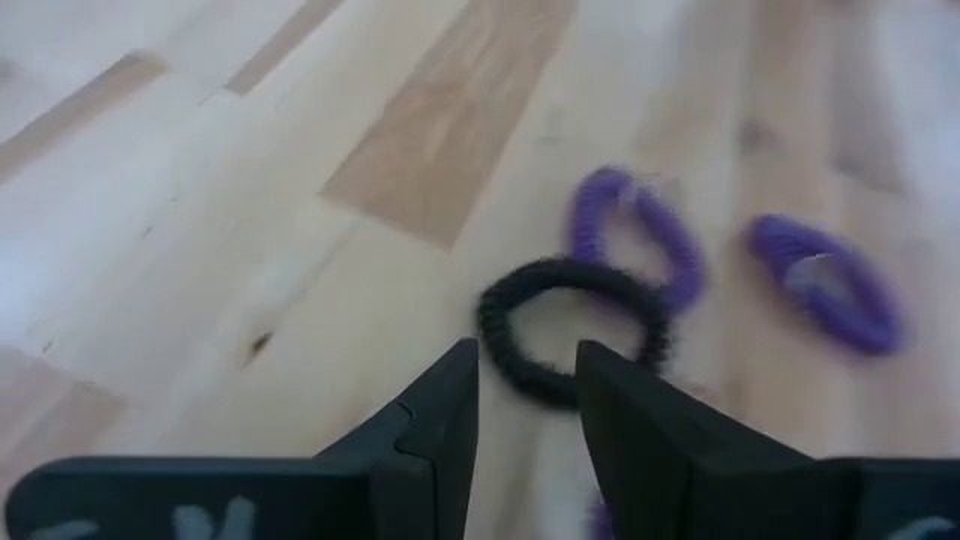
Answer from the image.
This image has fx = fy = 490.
[request] To guard the black spring keychain at x=548, y=384 against a sideways collision with the purple keychain at x=807, y=260, on which side of the black spring keychain at x=548, y=384 should a bumper go, left or right?
[reply] right
[request] In a left-right mirrored copy of the photo, which side of the black spring keychain at x=548, y=384 is the purple keychain at x=807, y=260 on, right or left?
[reply] left
